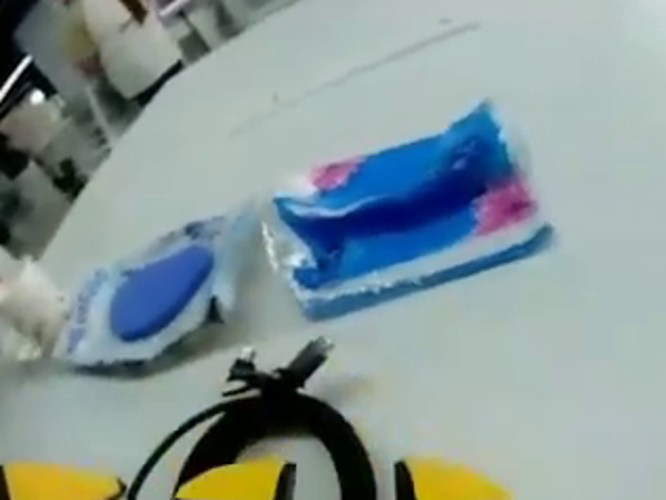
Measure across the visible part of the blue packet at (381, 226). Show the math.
Real size ≈ 13.5 cm
Edge pixels: (278, 267), (528, 169)
Size in the image = sqrt((528 - 278)^2 + (267 - 169)^2) = 269 px
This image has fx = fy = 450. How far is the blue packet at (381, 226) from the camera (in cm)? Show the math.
Distance from the camera = focal length * real size / size in the image = 450 * 13.5 / 269 = 22.6 cm
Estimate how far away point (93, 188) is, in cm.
73.0
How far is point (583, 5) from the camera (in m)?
0.284
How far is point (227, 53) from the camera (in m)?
0.859
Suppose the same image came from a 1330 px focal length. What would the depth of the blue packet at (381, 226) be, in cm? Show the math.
Distance from the camera = focal length * real size / size in the image = 1330 * 13.5 / 269 = 66.7 cm
